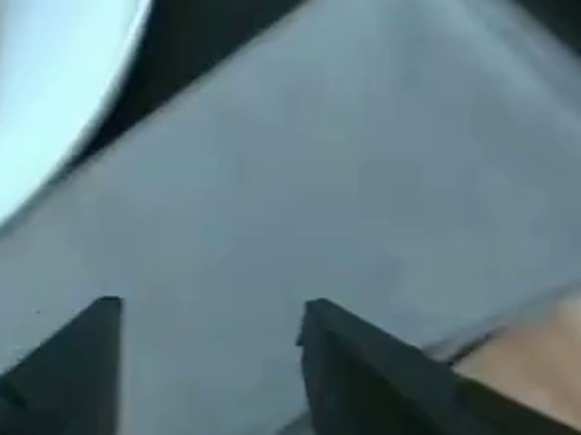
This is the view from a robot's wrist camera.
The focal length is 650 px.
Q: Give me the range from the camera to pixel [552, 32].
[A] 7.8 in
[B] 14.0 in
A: A
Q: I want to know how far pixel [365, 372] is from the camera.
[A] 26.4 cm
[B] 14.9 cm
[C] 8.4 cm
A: C
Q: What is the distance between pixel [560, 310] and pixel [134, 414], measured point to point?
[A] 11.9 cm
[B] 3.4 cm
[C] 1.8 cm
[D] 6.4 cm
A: A
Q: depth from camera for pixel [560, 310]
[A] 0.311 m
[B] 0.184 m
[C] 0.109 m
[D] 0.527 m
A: B
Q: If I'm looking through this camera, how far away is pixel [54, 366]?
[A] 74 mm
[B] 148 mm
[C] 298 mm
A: A
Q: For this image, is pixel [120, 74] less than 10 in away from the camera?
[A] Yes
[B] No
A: A
